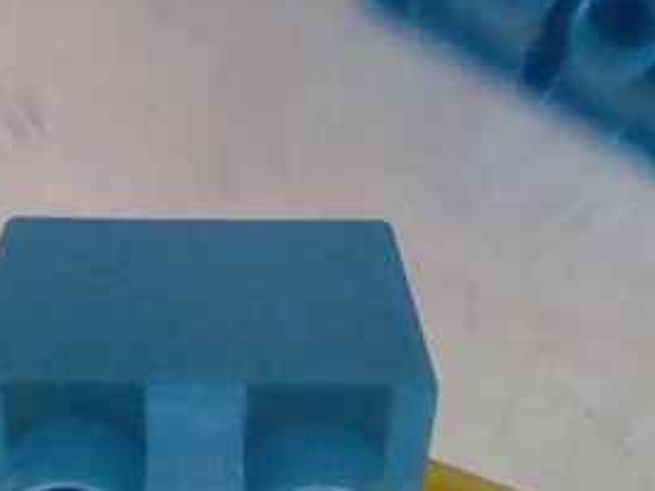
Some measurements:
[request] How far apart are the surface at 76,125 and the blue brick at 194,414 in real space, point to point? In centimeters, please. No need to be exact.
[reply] Best guess: 10 centimeters.
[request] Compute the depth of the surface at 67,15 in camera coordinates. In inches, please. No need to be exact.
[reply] Maybe 6 inches.
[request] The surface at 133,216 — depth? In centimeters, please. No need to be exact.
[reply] 16 centimeters.
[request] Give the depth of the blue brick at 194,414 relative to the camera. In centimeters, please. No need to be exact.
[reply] Around 7 centimeters.
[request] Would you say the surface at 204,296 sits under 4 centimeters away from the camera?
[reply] No.
